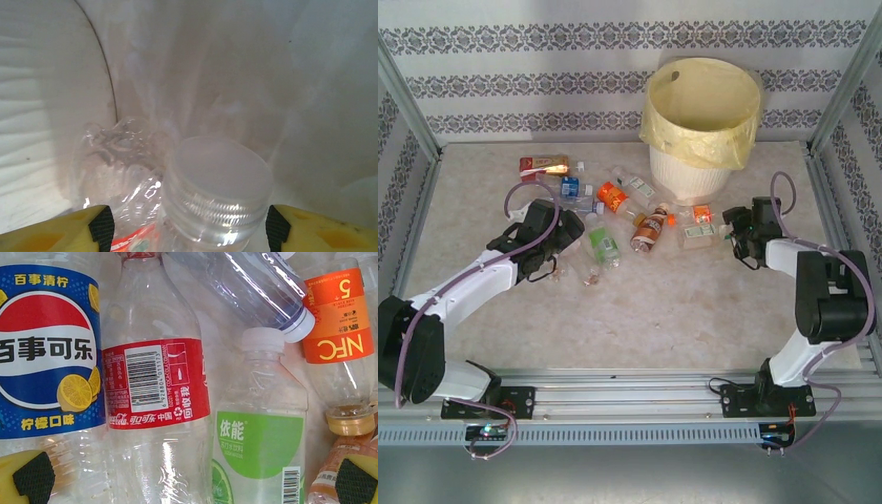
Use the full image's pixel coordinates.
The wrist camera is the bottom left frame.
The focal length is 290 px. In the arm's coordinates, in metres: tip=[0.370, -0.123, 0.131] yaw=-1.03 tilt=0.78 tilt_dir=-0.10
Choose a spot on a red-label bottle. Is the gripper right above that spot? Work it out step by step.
Red-label bottle: at (153, 381)
Going straight down, the gripper lands at: (126, 441)
Gap right in the picture ≈ 0.010 m
Gap up in the picture ≈ 0.032 m
Picture right, in the arm's axes = (cos(yaw), sin(yaw)) = (cos(-1.03), sin(-1.03)) = (0.515, -0.857)
Picture up, in the arm's axes = (-sin(yaw), cos(yaw)) = (0.857, 0.515)
Move = gap right · picture right + gap up · picture up = 0.010 · (0.515, -0.857) + 0.032 · (0.857, 0.515) = (0.033, 0.008) m
Goal = tip + move = (0.370, -0.123) + (0.033, 0.008) = (0.403, -0.115) m
Distance to move = √(0.033² + 0.008²) = 0.034 m
Lined up (within 0.02 m)? 0.034 ≥ 0.02, so no
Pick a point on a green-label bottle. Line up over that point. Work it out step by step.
Green-label bottle: at (259, 455)
Going straight down, the gripper lands at: (126, 441)
Gap right in the picture ≈ 0.086 m
Gap up in the picture ≈ -0.012 m
Picture right, in the arm's axes = (cos(yaw), sin(yaw)) = (cos(-1.03), sin(-1.03)) = (0.515, -0.857)
Picture up, in the arm's axes = (-sin(yaw), cos(yaw)) = (0.857, 0.515)
Move = gap right · picture right + gap up · picture up = 0.086 · (0.515, -0.857) + (-0.012) · (0.857, 0.515) = (0.034, -0.080) m
Goal = tip + move = (0.370, -0.123) + (0.034, -0.080) = (0.404, -0.203) m
Distance to move = √(0.034² + (-0.080)²) = 0.087 m
Lined up already (within 0.02 m)? 0.087 ≥ 0.02, so no
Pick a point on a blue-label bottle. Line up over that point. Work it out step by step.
Blue-label bottle: at (42, 356)
Going straight down, the gripper lands at: (126, 441)
Gap right in the picture ≈ -0.044 m
Gap up in the picture ≈ 0.040 m
Picture right, in the arm's axes = (cos(yaw), sin(yaw)) = (cos(-1.03), sin(-1.03)) = (0.515, -0.857)
Picture up, in the arm's axes = (-sin(yaw), cos(yaw)) = (0.857, 0.515)
Move = gap right · picture right + gap up · picture up = -0.044 · (0.515, -0.857) + 0.040 · (0.857, 0.515) = (0.012, 0.058) m
Goal = tip + move = (0.370, -0.123) + (0.012, 0.058) = (0.382, -0.065) m
Distance to move = √(0.012² + 0.058²) = 0.059 m
Lined up already (within 0.02 m)? 0.059 ≥ 0.02, so no
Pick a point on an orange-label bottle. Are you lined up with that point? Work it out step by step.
Orange-label bottle: at (336, 323)
Going straight down, the gripper lands at: (126, 441)
Gap right in the picture ≈ 0.175 m
Gap up in the picture ≈ 0.089 m
Picture right, in the arm's axes = (cos(yaw), sin(yaw)) = (cos(-1.03), sin(-1.03)) = (0.515, -0.857)
Picture up, in the arm's axes = (-sin(yaw), cos(yaw)) = (0.857, 0.515)
Move = gap right · picture right + gap up · picture up = 0.175 · (0.515, -0.857) + 0.089 · (0.857, 0.515) = (0.166, -0.104) m
Goal = tip + move = (0.370, -0.123) + (0.166, -0.104) = (0.536, -0.227) m
Distance to move = √(0.166² + (-0.104)²) = 0.196 m
Lined up (within 0.02 m)? 0.196 ≥ 0.02, so no
